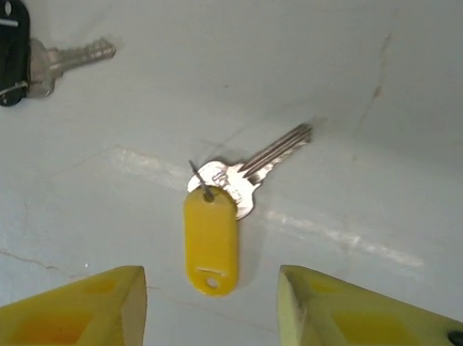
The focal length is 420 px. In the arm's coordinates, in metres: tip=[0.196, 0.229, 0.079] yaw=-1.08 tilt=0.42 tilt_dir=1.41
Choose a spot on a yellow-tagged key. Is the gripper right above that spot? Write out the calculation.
Yellow-tagged key: pixel (211, 245)
Going straight down, the gripper lands at: (272, 189)
Error right in the image ≈ -0.023 m
Error up in the image ≈ -0.025 m
Image right, in the arm's axes = (cos(yaw), sin(yaw)) = (cos(-1.08), sin(-1.08)) = (0.471, -0.882)
Image up, in the arm's axes = (-sin(yaw), cos(yaw)) = (0.882, 0.471)
Move = error right × image right + error up × image up = -0.023 × (0.471, -0.882) + (-0.025) × (0.882, 0.471) = (-0.033, 0.009) m
Goal = tip + move = (0.196, 0.229) + (-0.033, 0.009) = (0.163, 0.238) m
Distance to move = √((-0.033)² + 0.009²) = 0.034 m
Lined up (within 0.02 m)? 0.034 ≥ 0.02, so no
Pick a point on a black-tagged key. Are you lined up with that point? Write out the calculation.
Black-tagged key: pixel (9, 62)
Going straight down, the gripper lands at: (272, 189)
Error right in the image ≈ -0.116 m
Error up in the image ≈ 0.045 m
Image right, in the arm's axes = (cos(yaw), sin(yaw)) = (cos(-1.08), sin(-1.08)) = (0.471, -0.882)
Image up, in the arm's axes = (-sin(yaw), cos(yaw)) = (0.882, 0.471)
Move = error right × image right + error up × image up = -0.116 × (0.471, -0.882) + 0.045 × (0.882, 0.471) = (-0.015, 0.124) m
Goal = tip + move = (0.196, 0.229) + (-0.015, 0.124) = (0.181, 0.353) m
Distance to move = √((-0.015)² + 0.124²) = 0.125 m
Lined up (within 0.02 m)? 0.125 ≥ 0.02, so no
